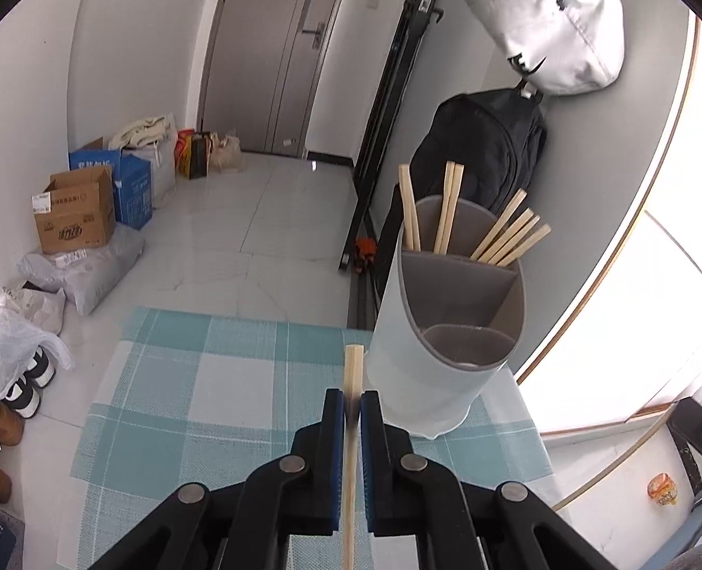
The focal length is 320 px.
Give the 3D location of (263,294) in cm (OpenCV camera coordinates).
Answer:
(-27.2, 2.8, 97.9)

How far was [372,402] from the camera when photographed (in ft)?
0.342

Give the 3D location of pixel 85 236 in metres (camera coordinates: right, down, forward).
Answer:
(-0.808, -0.177, 0.735)

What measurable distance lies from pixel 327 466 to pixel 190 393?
21.2cm

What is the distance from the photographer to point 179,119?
5.899ft

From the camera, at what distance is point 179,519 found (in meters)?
0.049

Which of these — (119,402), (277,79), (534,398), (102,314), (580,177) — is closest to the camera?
(119,402)

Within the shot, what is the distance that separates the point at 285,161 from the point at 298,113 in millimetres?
390

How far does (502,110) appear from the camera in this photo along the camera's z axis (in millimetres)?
392

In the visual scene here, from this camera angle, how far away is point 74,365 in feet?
1.882

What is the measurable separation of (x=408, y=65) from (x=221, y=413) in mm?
927

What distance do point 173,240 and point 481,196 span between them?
109.6cm

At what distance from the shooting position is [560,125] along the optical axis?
378 mm

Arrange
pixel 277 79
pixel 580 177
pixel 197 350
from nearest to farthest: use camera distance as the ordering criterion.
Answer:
1. pixel 197 350
2. pixel 580 177
3. pixel 277 79

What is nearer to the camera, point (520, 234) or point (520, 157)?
point (520, 234)

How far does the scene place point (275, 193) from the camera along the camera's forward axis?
1634 millimetres

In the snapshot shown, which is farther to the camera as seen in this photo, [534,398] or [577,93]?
[534,398]

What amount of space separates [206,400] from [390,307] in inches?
6.54

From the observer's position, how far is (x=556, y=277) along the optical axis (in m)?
0.386

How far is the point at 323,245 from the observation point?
1.295 metres

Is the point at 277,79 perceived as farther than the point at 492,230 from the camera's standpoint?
Yes

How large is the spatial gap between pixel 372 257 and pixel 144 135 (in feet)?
3.422

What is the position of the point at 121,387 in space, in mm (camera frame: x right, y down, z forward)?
(-197, 81, 215)
